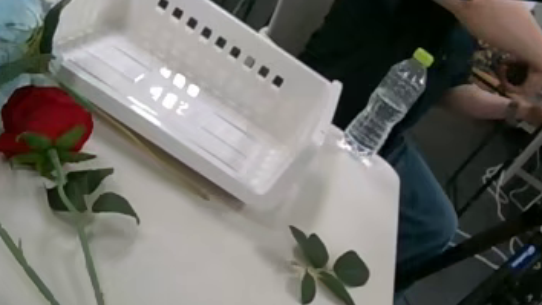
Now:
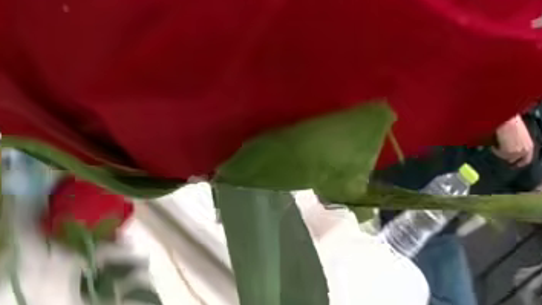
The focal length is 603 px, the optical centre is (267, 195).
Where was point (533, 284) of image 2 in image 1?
[500, 181]
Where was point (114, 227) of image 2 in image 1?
[74, 140]
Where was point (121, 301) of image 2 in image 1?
[93, 210]
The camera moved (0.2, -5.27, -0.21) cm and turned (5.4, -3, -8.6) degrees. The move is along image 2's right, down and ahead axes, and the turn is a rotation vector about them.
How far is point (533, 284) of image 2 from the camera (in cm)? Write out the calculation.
In image 1: (500, 181)
Lens distortion: small
Without the rotation = (500, 181) rotated by (-5.4, 3, 8.6) degrees = (533, 276)
Parallax in y = 276 - 284 = -8 px, too small to triangulate
Estimated depth ≈ 384.5 cm
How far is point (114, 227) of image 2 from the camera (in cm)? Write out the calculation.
In image 1: (74, 140)
Lens distortion: small
Without the rotation = (74, 140) rotated by (-5.4, 3, 8.6) degrees = (115, 172)
Parallax in y = 172 - 227 = -55 px
Pixels from centre = 172 - 195 = -23 px
Depth = (focal length · move down - pixels from centre · move ahead) / parallax = (603 · (-5.27) - (-23) · (-0.21)) / (-55) = (-3177.81 - 4.83) / (-55) = -3182.64 / (-55) = 57.9 cm
